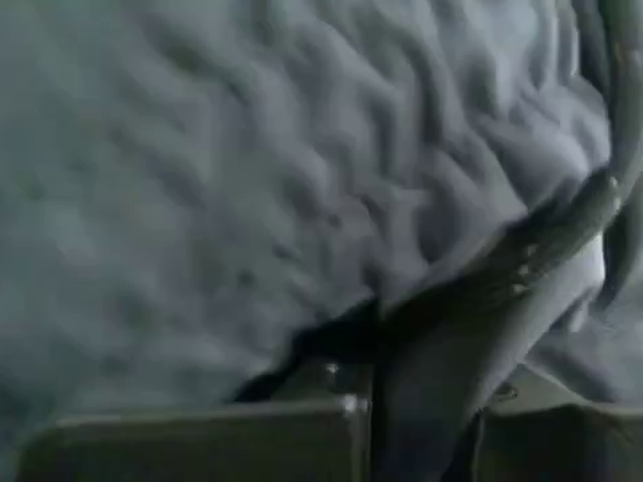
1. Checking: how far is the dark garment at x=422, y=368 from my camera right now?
7.6 cm
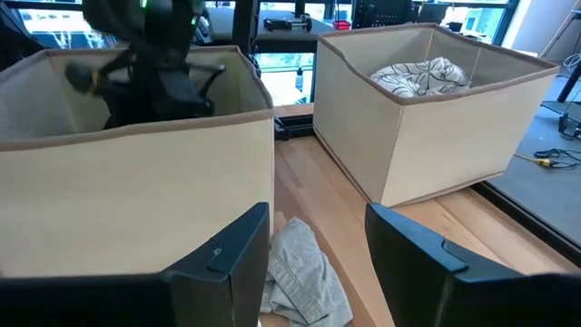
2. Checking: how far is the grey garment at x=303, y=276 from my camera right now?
35.3 cm
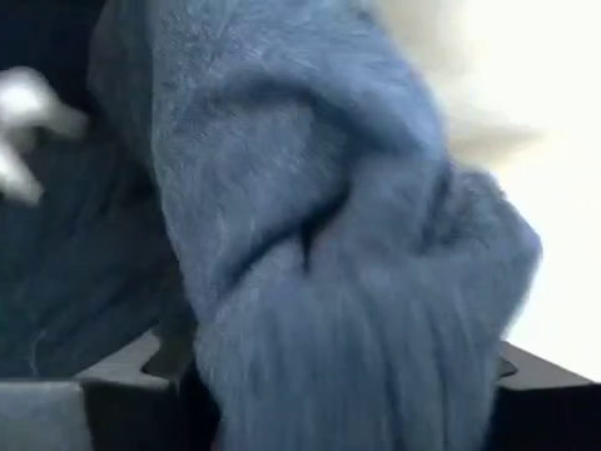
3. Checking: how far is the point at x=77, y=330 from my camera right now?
16.7 cm
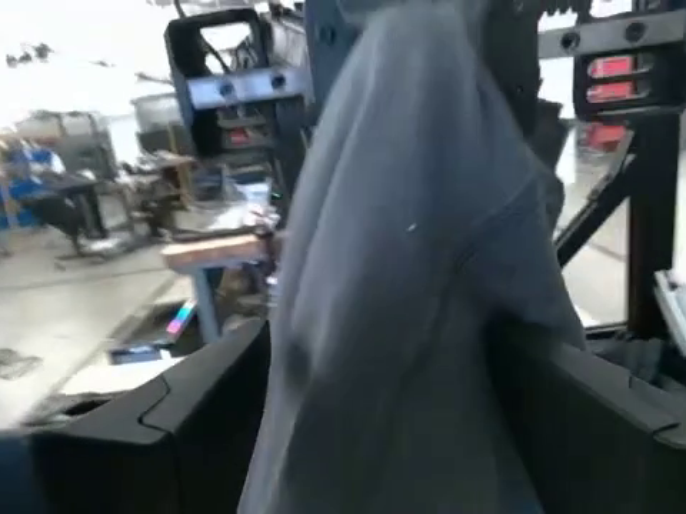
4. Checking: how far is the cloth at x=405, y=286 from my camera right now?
8.9 cm
